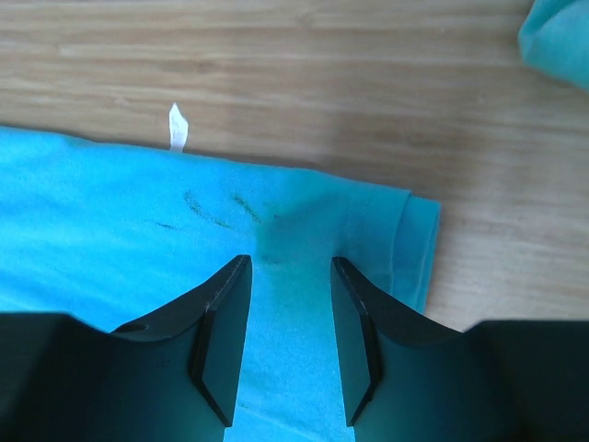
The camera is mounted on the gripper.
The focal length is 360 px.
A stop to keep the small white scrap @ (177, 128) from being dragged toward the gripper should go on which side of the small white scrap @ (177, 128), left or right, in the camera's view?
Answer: right
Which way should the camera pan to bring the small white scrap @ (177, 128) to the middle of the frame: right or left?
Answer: left
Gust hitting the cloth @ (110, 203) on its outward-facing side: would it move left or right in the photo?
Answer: right
